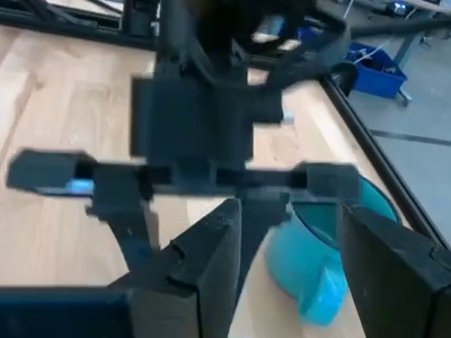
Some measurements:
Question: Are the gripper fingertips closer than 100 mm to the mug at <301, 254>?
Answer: nope

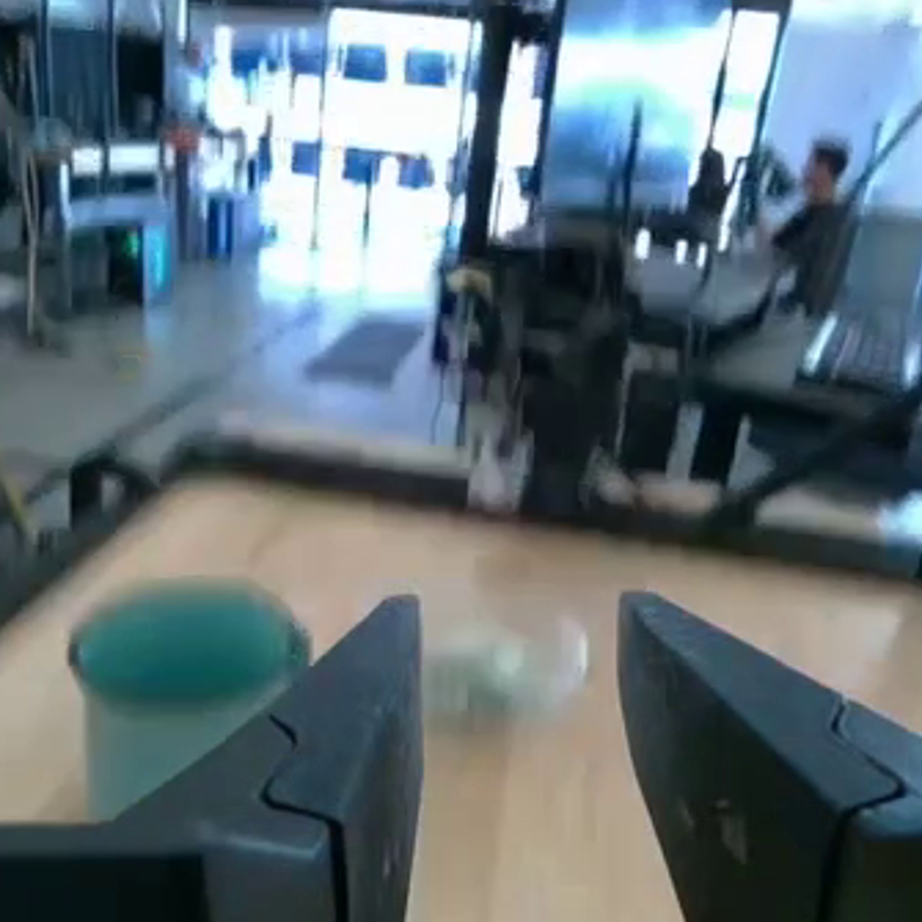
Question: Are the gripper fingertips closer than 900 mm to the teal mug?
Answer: yep

